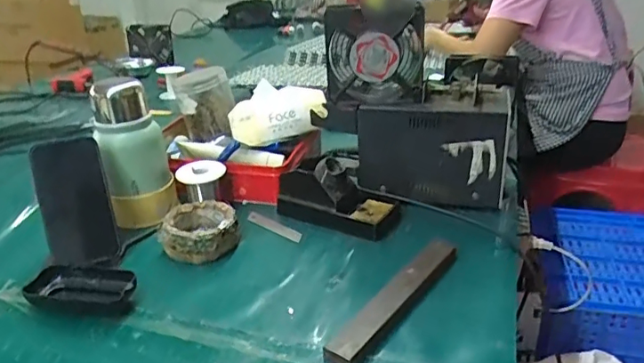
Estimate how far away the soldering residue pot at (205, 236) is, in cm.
64.5
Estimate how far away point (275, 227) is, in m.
0.69
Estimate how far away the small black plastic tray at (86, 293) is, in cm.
56.2
